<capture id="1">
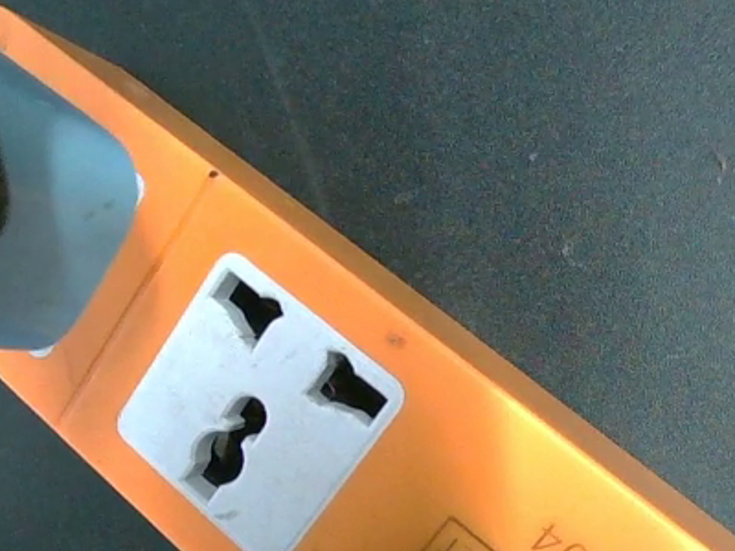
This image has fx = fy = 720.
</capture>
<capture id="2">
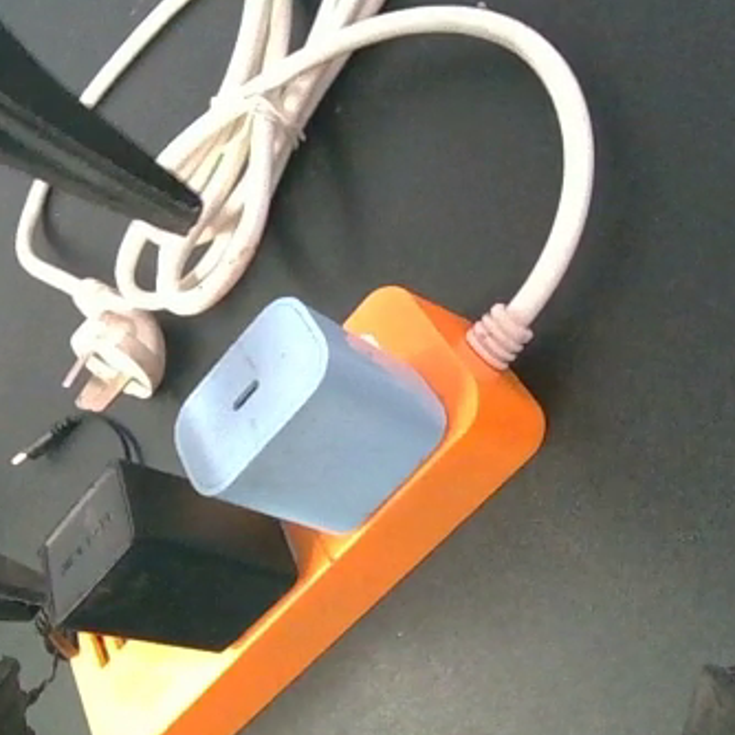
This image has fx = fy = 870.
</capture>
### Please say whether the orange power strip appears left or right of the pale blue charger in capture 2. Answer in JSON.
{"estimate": "left"}

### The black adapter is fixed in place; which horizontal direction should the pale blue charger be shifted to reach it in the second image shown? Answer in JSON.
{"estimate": "left"}

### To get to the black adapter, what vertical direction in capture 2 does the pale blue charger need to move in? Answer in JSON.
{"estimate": "down"}

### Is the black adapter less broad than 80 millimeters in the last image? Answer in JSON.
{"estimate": true}

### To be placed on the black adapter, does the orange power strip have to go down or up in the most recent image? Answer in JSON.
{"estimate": "up"}

